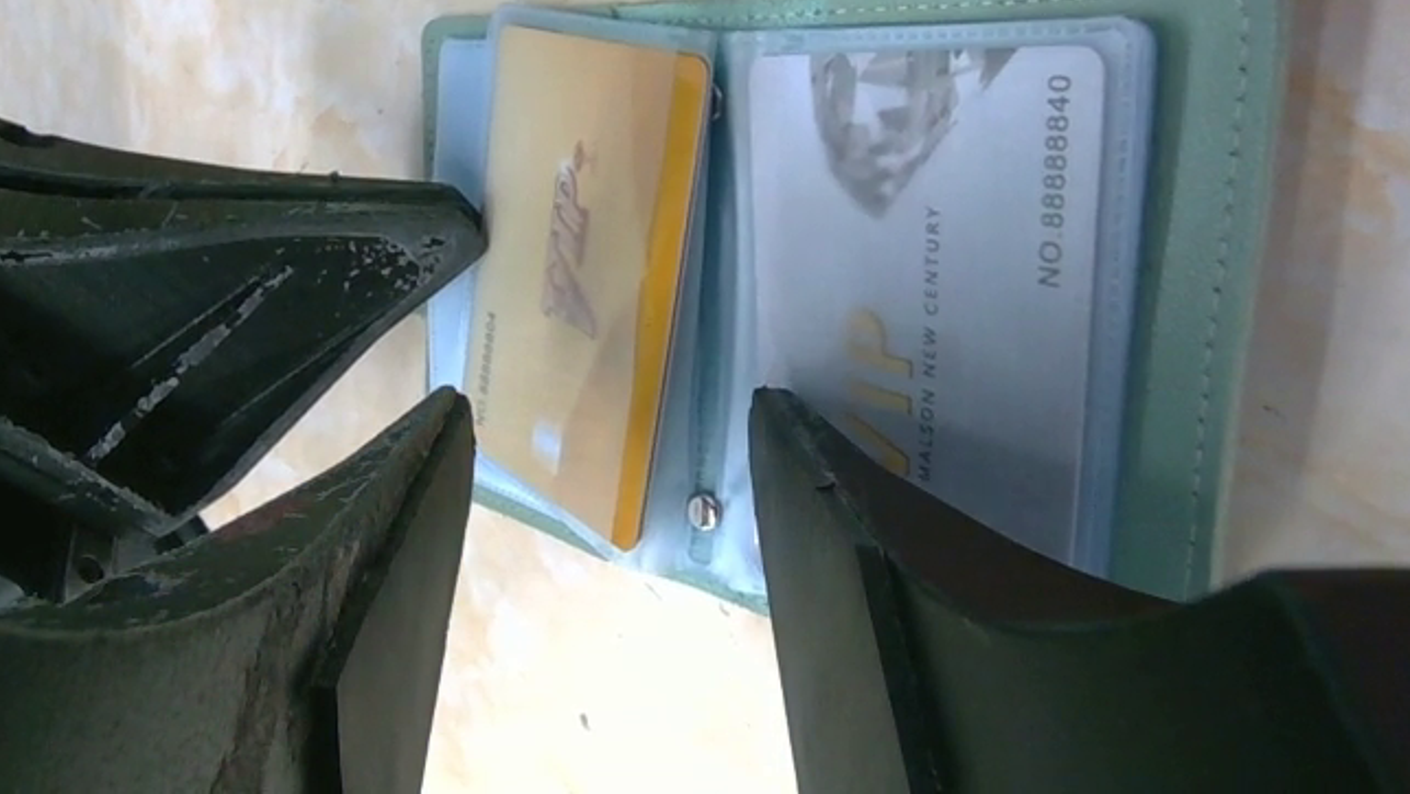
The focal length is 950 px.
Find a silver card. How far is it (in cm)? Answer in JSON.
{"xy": [946, 137], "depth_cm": 12.3}
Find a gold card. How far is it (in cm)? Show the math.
Pixel: (597, 101)
Edges: (549, 495), (606, 41)
Apparent size = √((606 - 549)² + (495 - 41)²) = 458 px
Physical size ≈ 8.5 cm
Distance from the camera = focal length × physical size / apparent size = 950 × 8.5 / 458 = 17.6 cm
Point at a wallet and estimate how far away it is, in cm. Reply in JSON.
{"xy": [1204, 3], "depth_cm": 10.3}
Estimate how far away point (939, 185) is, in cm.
12.4
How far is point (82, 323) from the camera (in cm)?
16.3
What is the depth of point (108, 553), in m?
0.17
